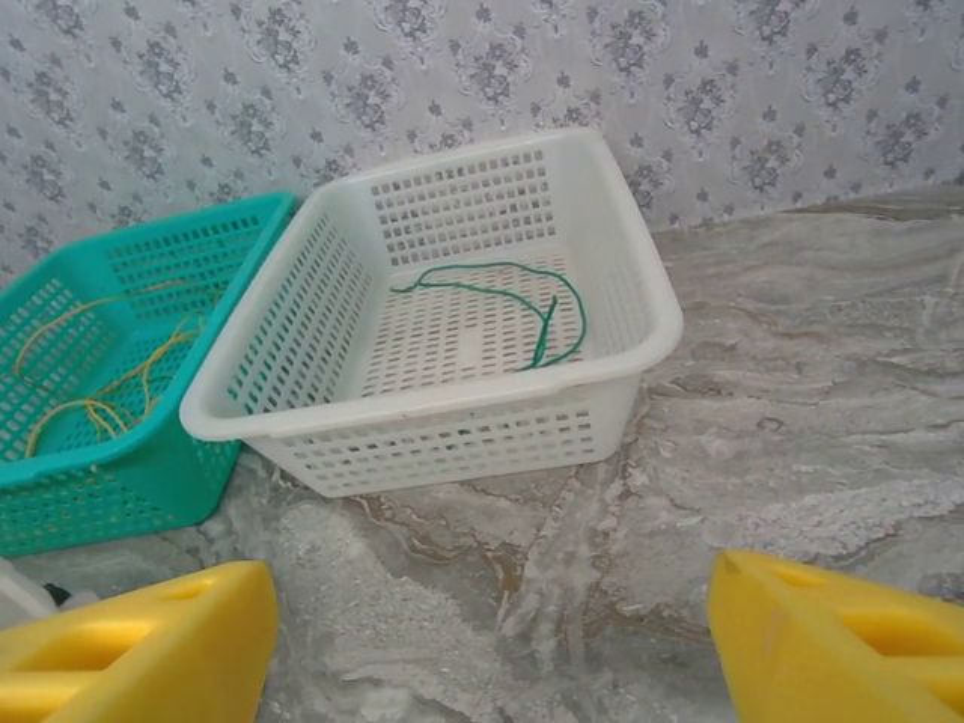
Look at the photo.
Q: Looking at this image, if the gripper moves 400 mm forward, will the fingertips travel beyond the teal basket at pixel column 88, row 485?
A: yes
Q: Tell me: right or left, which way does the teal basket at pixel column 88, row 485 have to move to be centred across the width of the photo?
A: right
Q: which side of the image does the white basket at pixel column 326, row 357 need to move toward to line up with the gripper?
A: right
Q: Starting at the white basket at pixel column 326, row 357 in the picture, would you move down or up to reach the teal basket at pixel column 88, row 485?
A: down
